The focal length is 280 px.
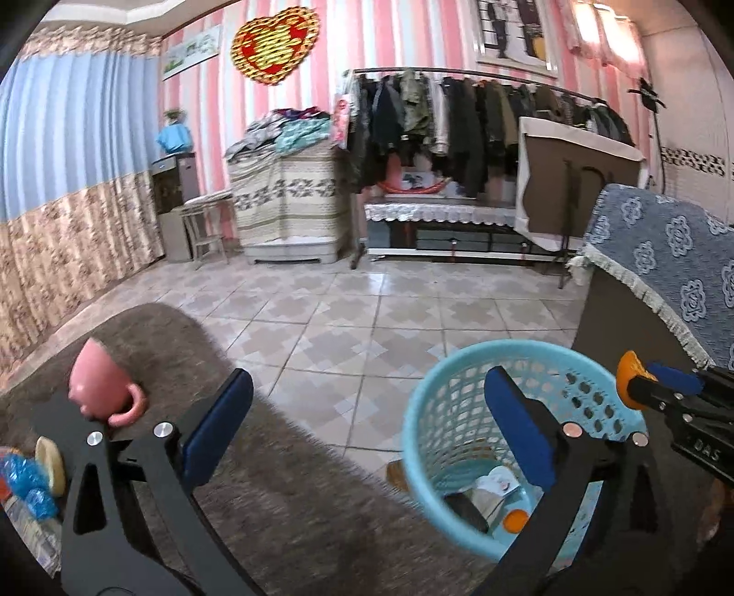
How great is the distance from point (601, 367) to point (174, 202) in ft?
9.581

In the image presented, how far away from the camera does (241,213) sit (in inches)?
73.11

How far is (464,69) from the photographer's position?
158.3 cm

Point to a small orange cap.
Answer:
[516, 520]

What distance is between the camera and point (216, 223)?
2.255 meters

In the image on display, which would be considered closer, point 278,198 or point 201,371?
point 201,371

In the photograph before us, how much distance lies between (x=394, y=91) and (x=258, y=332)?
5.099ft

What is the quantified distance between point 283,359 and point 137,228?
2.253m

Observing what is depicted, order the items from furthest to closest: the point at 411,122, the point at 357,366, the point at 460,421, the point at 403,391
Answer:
1. the point at 411,122
2. the point at 357,366
3. the point at 403,391
4. the point at 460,421

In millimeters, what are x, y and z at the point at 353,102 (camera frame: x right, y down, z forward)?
(-79, -1138, 1433)

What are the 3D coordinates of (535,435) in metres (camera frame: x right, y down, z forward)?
(0.050, 0.043, 0.066)

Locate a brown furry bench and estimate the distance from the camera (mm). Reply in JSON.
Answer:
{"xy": [285, 495], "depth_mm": 153}

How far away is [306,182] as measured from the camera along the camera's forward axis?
1715 mm

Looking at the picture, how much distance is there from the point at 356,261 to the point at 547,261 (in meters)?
1.396

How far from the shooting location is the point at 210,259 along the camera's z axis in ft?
7.398

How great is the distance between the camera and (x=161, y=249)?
91.61 inches

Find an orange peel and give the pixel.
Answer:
(626, 378)

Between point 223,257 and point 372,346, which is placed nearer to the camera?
point 372,346

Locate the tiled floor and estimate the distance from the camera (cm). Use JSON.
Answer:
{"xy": [348, 321], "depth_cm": 129.8}

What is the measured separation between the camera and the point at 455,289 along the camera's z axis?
1549mm

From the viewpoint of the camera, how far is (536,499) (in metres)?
0.280
